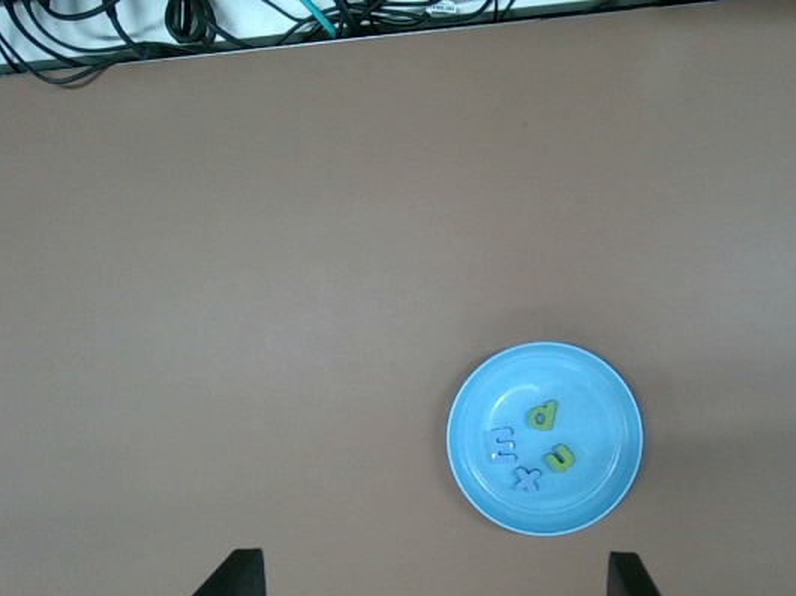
how wide the blue plate near x=546, y=438 is?
=> 0.199 meters
For this image, determine the depth of the blue plate near x=546, y=438.
=> 0.614 meters
